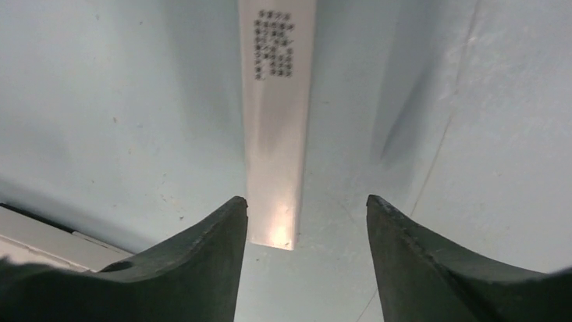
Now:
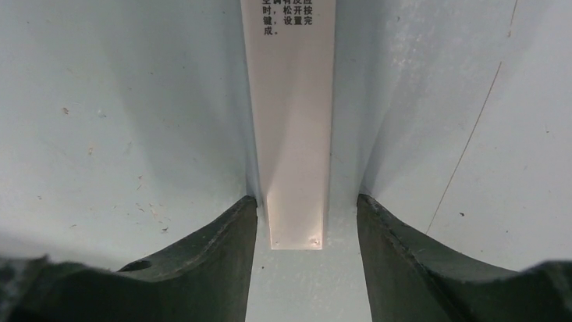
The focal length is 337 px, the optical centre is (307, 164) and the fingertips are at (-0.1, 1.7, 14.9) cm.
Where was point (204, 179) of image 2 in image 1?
[211, 181]
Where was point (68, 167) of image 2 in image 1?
[113, 161]
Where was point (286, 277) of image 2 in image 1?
[277, 271]
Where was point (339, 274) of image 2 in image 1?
[321, 274]
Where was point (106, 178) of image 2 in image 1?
[140, 172]
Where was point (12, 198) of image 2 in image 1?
[74, 179]
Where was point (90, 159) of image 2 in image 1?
[129, 157]
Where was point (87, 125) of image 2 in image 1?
[128, 131]
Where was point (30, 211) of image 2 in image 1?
[85, 191]
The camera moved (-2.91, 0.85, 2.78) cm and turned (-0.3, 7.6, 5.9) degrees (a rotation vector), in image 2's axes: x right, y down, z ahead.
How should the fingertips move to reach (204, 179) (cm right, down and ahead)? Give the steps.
Same point in image 1: (211, 181)
Lens distortion: small
With the camera's turn undone = (211, 181) rotated by (0.3, -7.6, -5.9) degrees = (163, 193)
Parallax in x = 163 − 204 = -41 px
Pixels from centre = 163 − 307 = -144 px
Depth = (focal length × move right − pixels from centre × move ahead) ÷ parallax = (337 × (-2.91) − (-144) × 2.78) ÷ (-41) = (-980.67 − (-400.32)) ÷ (-41) = -580.35 ÷ (-41) = 14.2 cm
Right of the camera = (x − centre x) × depth ÷ focal length = (204 − 307) × 14.2 ÷ 337 = -4.3 cm
Down from the camera = (y − centre y) × depth ÷ focal length = (179 − 164) × 14.2 ÷ 337 = 0.6 cm
From the fingertips = (right, down, depth) − fingertips = (-4.3, 0.6, 14.2) − (-0.1, 1.7, 14.9) = (-4.2, -1.1, -0.7) cm
Between the fingers? maybe
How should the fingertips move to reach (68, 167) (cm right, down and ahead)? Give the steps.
Same point in image 1: (113, 161)
Lens distortion: small
With the camera's turn undone = (113, 161) rotated by (0.3, -7.6, -5.9) degrees = (49, 183)
Parallax in x = 49 − 68 = -19 px
Pixels from centre = 49 − 307 = -258 px
Depth = (focal length × move right − pixels from centre × move ahead) ÷ parallax = (337 × (-2.91) − (-258) × 2.78) ÷ (-19) = (-980.67 − (-717.24)) ÷ (-19) = -263.43 ÷ (-19) = 13.9 cm
Right of the camera = (x − centre x) × depth ÷ focal length = (68 − 307) × 13.9 ÷ 337 = -9.9 cm
Down from the camera = (y − centre y) × depth ÷ focal length = (167 − 164) × 13.9 ÷ 337 = 0.1 cm
From the fingertips = (right, down, depth) − fingertips = (-9.9, 0.1, 13.9) − (-0.1, 1.7, 14.9) = (-9.8, -1.6, -1.0) cm
Between the fingers? no
